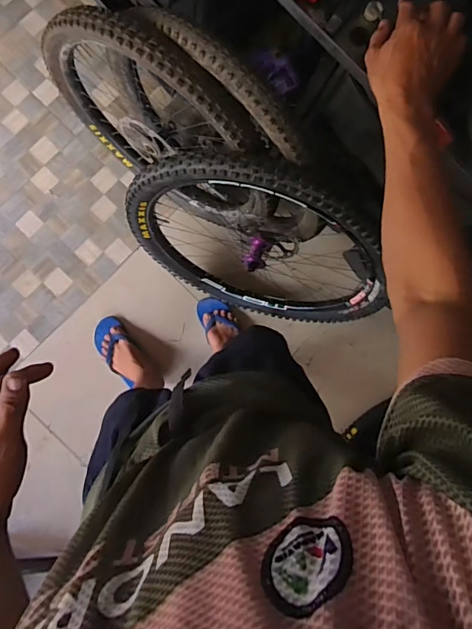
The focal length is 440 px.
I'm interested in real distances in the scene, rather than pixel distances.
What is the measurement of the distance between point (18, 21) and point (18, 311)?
35.68 inches

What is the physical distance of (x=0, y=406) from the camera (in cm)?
42.0

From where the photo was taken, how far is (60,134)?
52.54 inches

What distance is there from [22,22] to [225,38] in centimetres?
67.6

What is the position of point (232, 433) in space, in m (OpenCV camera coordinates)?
(-0.002, 0.098, 0.425)

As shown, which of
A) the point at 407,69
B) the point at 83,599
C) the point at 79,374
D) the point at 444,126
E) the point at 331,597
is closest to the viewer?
the point at 331,597

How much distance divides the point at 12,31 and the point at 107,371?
111.1 cm

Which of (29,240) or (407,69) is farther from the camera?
(29,240)

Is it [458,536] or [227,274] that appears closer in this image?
[458,536]

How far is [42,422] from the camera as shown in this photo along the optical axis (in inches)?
58.02

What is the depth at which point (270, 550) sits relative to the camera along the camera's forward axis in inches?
10.08

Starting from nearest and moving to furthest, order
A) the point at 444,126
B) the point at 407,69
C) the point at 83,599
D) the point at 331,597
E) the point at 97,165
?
the point at 331,597
the point at 83,599
the point at 407,69
the point at 444,126
the point at 97,165

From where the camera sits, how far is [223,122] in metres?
0.786

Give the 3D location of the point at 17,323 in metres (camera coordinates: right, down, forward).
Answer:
(-0.665, 0.009, 1.413)

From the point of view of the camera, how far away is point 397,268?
0.455 metres

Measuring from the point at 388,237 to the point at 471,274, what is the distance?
0.315 meters

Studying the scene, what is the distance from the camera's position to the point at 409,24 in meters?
0.443

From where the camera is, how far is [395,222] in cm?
46.4

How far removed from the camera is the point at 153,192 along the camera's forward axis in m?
0.973

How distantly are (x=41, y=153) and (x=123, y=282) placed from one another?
1.587ft

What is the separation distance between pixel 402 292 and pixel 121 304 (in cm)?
111.1

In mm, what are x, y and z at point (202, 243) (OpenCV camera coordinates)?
(-95, -215, 1256)
